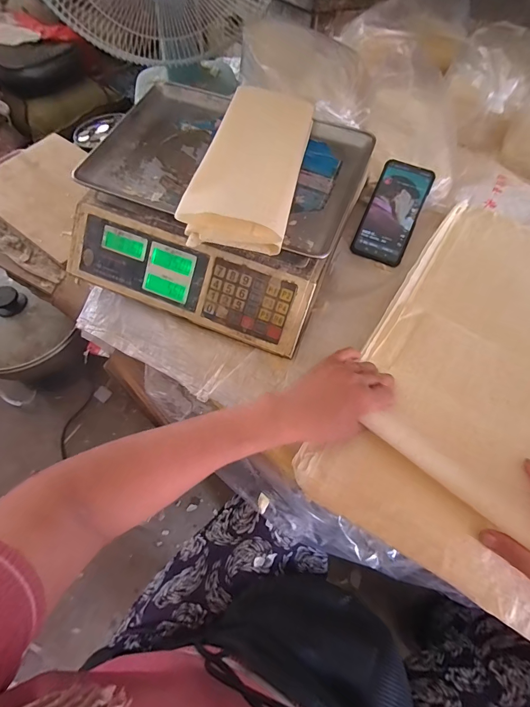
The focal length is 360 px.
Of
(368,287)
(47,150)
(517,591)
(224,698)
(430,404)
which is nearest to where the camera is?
(224,698)

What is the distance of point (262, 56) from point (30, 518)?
2.291 ft

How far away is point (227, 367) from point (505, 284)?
15.21 inches

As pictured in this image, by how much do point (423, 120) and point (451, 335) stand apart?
349 millimetres

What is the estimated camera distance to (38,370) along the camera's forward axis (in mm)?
842

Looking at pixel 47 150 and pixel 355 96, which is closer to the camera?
pixel 355 96

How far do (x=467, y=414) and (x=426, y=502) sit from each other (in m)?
0.11

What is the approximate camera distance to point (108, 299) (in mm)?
517

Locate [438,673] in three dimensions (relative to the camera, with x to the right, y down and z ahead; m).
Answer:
(0.198, 0.365, 0.414)

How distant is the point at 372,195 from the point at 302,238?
0.675 ft

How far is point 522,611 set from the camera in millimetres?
312

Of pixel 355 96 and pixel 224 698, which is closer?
pixel 224 698

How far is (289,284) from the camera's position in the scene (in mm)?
429

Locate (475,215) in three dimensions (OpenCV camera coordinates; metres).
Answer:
(0.313, -0.205, 0.538)

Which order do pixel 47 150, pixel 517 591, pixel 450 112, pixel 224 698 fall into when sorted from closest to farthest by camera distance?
pixel 224 698
pixel 517 591
pixel 450 112
pixel 47 150

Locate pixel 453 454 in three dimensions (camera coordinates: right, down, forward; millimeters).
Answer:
(196, 106, 378)

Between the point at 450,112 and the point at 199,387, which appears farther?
the point at 450,112

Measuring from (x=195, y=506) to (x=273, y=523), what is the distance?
478mm

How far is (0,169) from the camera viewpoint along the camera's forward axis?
726 millimetres

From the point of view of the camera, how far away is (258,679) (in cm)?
34.8

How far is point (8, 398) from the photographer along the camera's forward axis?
95.7 centimetres

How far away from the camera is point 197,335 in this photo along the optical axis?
46.9 cm

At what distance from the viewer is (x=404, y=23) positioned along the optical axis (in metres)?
0.66
